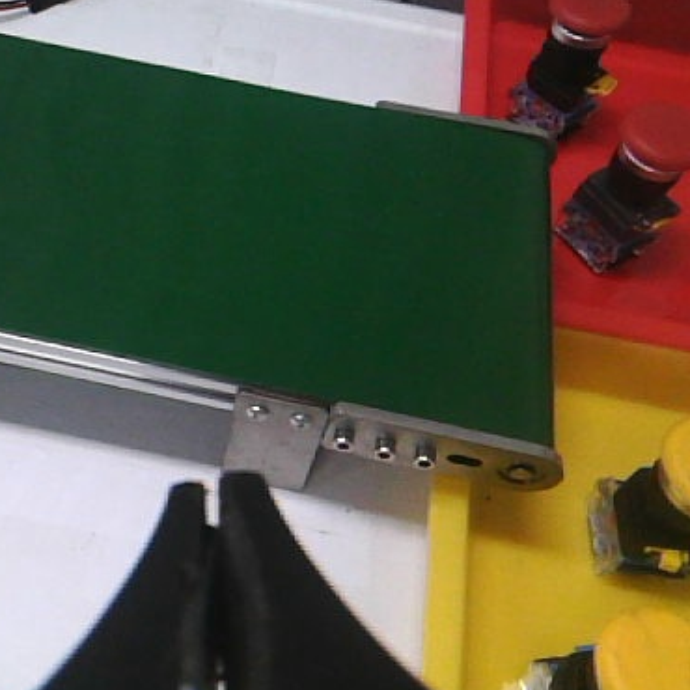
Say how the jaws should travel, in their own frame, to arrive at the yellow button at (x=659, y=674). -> 12.5cm to the right / 12.0cm down / 10.7cm forward
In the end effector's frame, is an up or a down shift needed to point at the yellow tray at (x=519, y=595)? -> down
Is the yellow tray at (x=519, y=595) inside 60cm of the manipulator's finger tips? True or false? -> true
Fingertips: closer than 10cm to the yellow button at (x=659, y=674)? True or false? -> false
